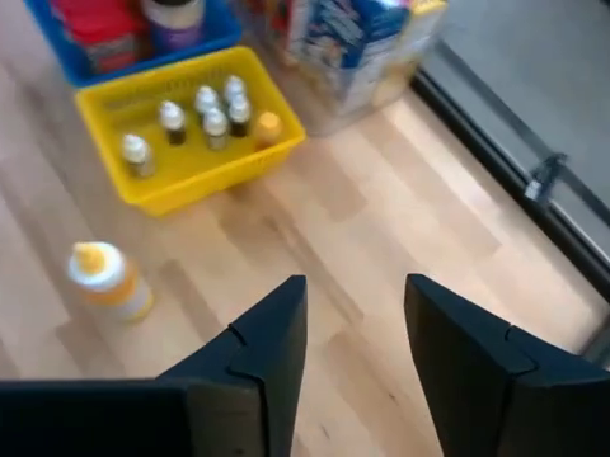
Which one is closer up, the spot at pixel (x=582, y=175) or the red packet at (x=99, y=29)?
The red packet at (x=99, y=29) is nearer.

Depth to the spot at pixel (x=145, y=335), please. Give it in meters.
It's 0.321 meters away.

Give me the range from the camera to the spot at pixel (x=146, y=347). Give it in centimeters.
It's about 31.7 centimeters away.

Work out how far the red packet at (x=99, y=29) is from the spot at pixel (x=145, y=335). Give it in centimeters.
Just about 23.8 centimeters.

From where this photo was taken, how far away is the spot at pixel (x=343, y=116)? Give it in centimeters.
It's 42.5 centimeters away.

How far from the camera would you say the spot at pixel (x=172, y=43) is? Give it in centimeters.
Its depth is about 36.6 centimeters.

